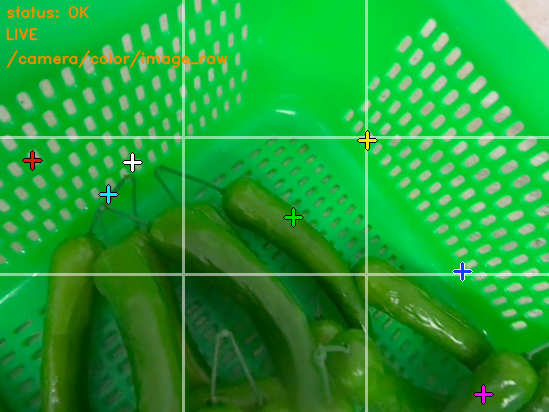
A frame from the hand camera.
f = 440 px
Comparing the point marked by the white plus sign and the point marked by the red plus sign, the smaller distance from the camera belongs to the point marked by the red plus sign.
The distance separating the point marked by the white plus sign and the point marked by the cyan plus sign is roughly 1.6 centimetres.
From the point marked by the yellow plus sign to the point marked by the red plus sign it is 14.8 centimetres.
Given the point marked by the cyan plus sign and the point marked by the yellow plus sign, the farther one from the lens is the point marked by the yellow plus sign.
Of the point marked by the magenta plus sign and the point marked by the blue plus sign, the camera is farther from the point marked by the blue plus sign.
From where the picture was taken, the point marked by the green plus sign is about 19.5 centimetres away.
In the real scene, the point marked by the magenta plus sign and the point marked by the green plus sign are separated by 10.6 centimetres, point to point.
